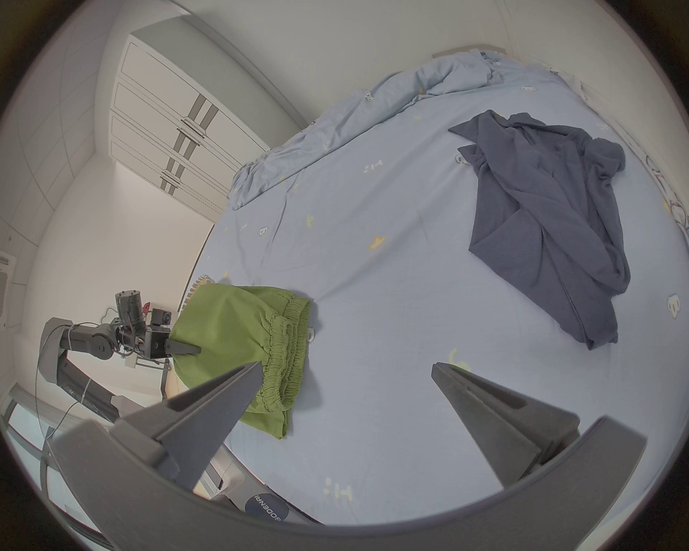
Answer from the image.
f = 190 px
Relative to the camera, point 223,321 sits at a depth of 28.3 cm.
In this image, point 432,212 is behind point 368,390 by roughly 5.4 cm.
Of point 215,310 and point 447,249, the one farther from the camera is point 215,310.
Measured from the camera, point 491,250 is 19.8 cm away.
